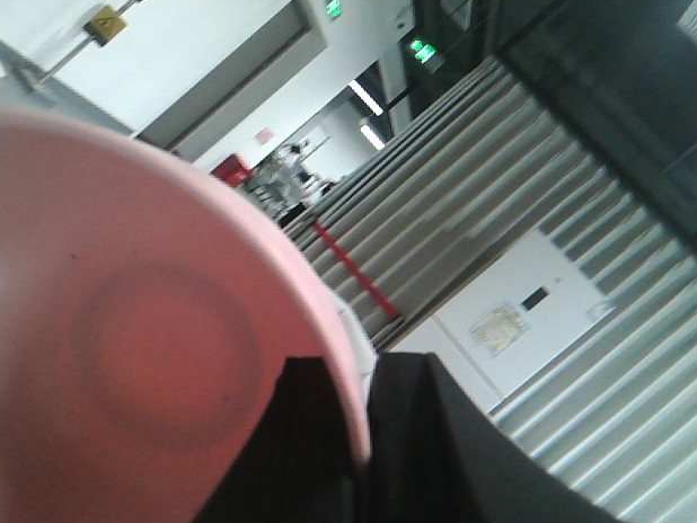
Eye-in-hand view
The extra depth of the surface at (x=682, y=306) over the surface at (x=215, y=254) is 289.0 centimetres.
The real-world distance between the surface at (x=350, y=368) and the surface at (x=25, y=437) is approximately 11.0 centimetres.
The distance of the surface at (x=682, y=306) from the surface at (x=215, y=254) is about 343.2 centimetres.
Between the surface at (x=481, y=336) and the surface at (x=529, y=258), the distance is 53.5 centimetres.
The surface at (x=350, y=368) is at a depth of 9.4 centimetres.
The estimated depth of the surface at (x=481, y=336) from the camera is 309.3 centimetres.
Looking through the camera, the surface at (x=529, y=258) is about 318.9 centimetres away.
